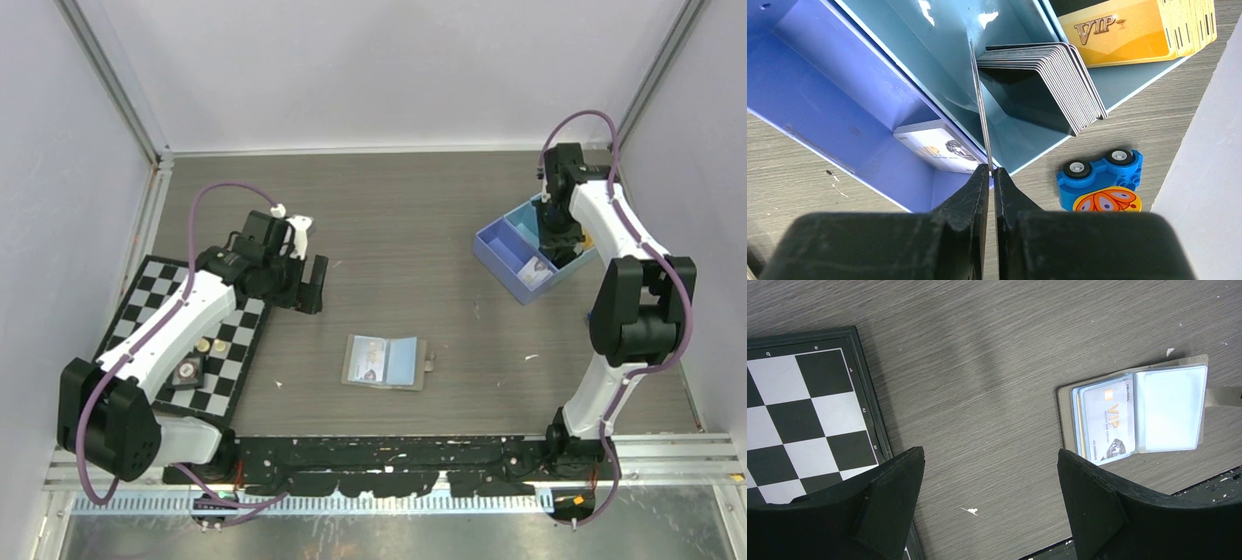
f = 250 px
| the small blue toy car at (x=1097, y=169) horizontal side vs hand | Right. |
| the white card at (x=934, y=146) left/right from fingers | Left 4 cm. |
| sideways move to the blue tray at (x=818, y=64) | Left 13 cm. |
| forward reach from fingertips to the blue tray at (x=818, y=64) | 8 cm. |
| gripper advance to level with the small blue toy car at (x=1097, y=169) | 7 cm. |
